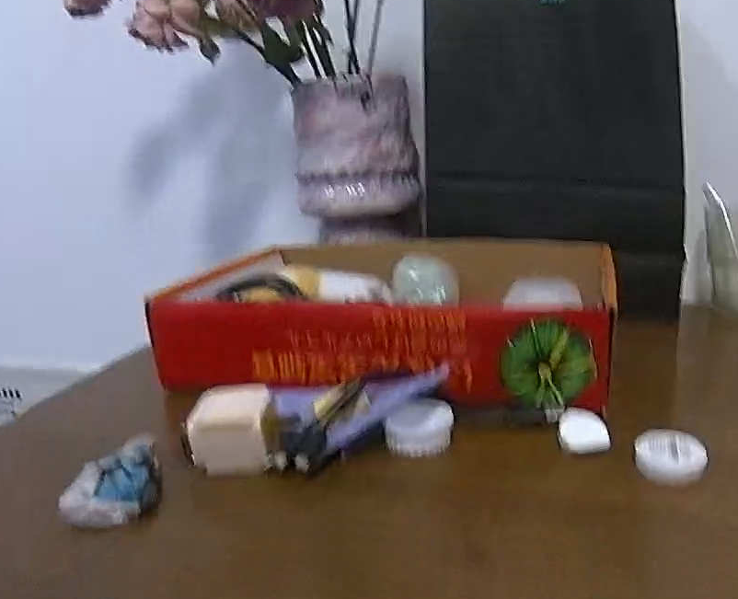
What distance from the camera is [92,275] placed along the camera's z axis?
102.4 cm

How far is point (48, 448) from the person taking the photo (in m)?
0.415

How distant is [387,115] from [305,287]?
21.3 cm

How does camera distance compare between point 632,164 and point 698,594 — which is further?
point 632,164

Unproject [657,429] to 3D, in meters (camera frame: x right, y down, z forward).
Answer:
(0.174, 0.072, 0.380)

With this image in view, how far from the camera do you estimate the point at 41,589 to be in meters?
0.262

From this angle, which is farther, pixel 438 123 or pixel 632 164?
pixel 438 123

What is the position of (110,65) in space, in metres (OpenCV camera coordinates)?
(-0.369, -0.359, 0.918)

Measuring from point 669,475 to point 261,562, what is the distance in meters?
0.207

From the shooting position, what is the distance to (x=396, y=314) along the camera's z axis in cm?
41.6

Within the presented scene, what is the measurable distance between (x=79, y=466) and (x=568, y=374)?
30.1cm

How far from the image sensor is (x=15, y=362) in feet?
3.803

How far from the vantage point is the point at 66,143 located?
0.982 metres

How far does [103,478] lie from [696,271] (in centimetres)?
60.4

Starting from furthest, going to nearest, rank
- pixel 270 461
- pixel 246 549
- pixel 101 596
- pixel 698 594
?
pixel 270 461, pixel 246 549, pixel 101 596, pixel 698 594

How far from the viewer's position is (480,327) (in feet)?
1.317

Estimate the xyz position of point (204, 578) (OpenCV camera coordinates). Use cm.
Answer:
(-7.0, 11.6, 26.7)

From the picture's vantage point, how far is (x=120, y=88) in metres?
0.920

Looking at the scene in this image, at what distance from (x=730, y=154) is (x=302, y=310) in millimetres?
489

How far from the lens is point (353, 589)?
254mm

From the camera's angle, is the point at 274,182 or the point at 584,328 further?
the point at 274,182

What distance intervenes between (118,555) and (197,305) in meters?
0.211

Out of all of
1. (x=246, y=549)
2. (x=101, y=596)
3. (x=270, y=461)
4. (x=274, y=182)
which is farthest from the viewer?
(x=274, y=182)
